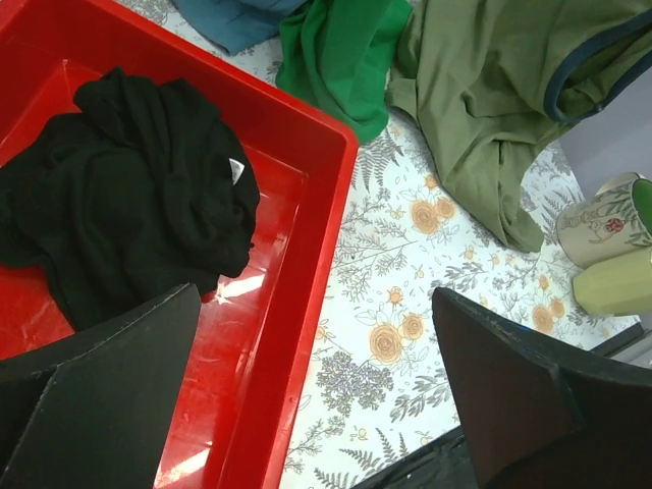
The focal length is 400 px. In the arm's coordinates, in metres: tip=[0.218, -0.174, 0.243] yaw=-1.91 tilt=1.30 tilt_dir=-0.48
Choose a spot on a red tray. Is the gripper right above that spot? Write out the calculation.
Red tray: pixel (246, 374)
Going straight down, the gripper lands at: (196, 360)
Offset right in the image ≈ 0.043 m
Offset up in the image ≈ -0.009 m
Image right, in the arm's axes = (cos(yaw), sin(yaw)) = (cos(-1.91), sin(-1.91)) = (-0.333, -0.943)
Image up, in the arm's axes = (-sin(yaw), cos(yaw)) = (0.943, -0.333)
Move = offset right × image right + offset up × image up = 0.043 × (-0.333, -0.943) + (-0.009) × (0.943, -0.333) = (-0.023, -0.038) m
New position = tip + move = (0.218, -0.174) + (-0.023, -0.038) = (0.195, -0.212) m
Length of the move = √((-0.023)² + (-0.038)²) = 0.044 m
Lined up (within 0.02 m)? 0.044 ≥ 0.02, so no
